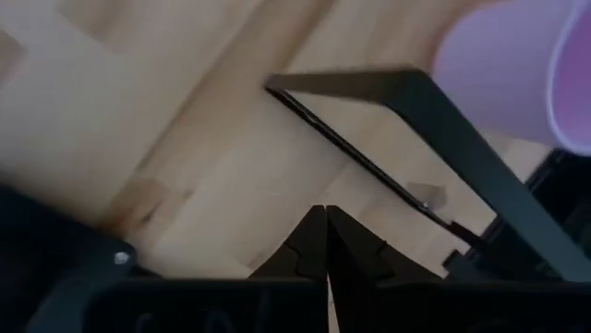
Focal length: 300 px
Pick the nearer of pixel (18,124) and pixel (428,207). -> pixel (18,124)
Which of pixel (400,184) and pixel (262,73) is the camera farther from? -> pixel (400,184)
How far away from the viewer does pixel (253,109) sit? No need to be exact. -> 239 mm
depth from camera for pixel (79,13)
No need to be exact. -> 191 mm
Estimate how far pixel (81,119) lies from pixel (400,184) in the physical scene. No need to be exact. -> 274 mm
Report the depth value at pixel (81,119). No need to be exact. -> 208 mm
